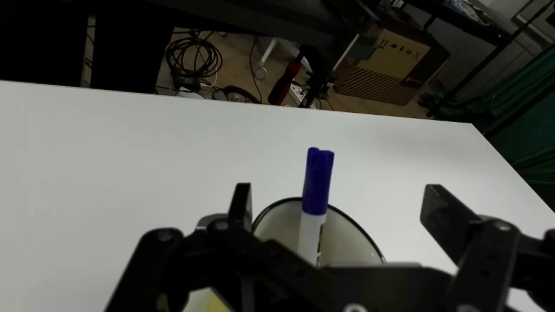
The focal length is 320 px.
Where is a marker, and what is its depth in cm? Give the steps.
Location: (318, 157)
Edge pixels: (301, 205), (326, 208)
Apparent size = sqrt((326 - 301)^2 + (208 - 205)^2) = 25 px
Real size: about 1.5 cm
Depth = focal length * real size / apparent size = 320 * 1.5 / 25 = 19.2 cm
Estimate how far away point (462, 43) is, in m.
2.805
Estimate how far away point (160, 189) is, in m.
0.257
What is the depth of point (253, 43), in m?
2.075
